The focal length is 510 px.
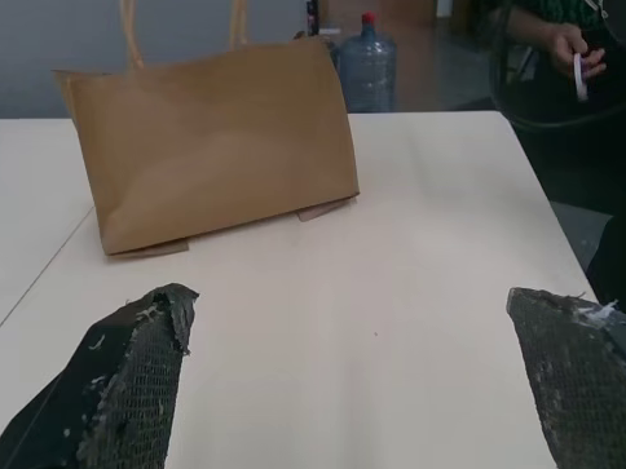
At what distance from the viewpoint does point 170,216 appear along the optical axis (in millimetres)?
377

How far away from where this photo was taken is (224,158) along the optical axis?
1.248 feet

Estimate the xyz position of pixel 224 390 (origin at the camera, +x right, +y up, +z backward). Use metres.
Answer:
(-0.049, -0.086, -0.273)

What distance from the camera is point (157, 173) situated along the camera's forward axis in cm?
36.9

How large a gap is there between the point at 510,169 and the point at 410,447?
29.9cm

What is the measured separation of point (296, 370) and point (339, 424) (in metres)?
0.043

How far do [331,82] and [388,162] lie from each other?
0.114m

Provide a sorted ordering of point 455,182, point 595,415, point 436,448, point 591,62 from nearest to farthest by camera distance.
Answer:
1. point 595,415
2. point 436,448
3. point 455,182
4. point 591,62

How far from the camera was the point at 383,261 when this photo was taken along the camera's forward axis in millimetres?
360

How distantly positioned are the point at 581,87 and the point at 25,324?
0.949 m

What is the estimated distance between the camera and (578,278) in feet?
1.100

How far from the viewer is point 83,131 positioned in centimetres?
34.6

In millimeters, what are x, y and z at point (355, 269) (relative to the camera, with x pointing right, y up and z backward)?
(29, -25, -355)

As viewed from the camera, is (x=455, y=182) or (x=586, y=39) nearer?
(x=455, y=182)

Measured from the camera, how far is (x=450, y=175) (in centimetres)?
45.4

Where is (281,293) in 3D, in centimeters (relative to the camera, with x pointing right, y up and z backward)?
(-2.1, -4.0, -33.7)

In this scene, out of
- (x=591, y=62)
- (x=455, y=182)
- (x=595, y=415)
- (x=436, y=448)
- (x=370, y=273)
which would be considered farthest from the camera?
(x=591, y=62)

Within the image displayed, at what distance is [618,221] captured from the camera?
3.149 feet

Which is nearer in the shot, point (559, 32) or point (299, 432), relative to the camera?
point (299, 432)

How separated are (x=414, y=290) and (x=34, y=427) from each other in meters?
0.292

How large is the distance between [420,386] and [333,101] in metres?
0.228

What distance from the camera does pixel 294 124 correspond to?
15.39 inches

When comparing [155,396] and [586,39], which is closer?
[155,396]
